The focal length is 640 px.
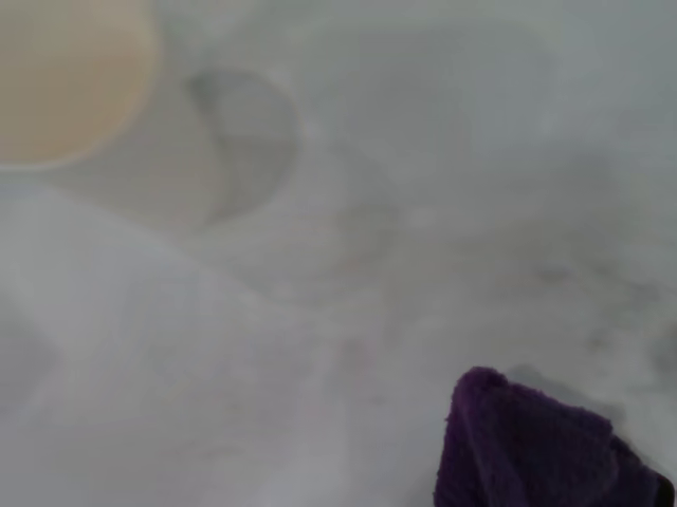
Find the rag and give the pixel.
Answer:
(528, 449)

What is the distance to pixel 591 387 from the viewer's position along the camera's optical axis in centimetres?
22.1

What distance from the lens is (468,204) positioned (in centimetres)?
25.1

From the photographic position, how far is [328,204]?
26.4 cm

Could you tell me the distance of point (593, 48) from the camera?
0.864ft

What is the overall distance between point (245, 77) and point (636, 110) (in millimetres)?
164

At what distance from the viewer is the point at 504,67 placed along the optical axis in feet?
0.88

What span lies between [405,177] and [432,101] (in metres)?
0.04

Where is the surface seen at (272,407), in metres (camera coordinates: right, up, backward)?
(-0.028, -0.058, -0.243)

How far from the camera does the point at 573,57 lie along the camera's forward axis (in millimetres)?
264

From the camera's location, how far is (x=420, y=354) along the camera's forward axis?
237 mm

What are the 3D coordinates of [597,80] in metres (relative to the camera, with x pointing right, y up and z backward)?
(0.100, 0.070, -0.258)

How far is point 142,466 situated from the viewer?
0.804 feet

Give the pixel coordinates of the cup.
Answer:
(65,80)

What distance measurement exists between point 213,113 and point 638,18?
0.600 feet

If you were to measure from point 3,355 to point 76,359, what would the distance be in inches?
1.31
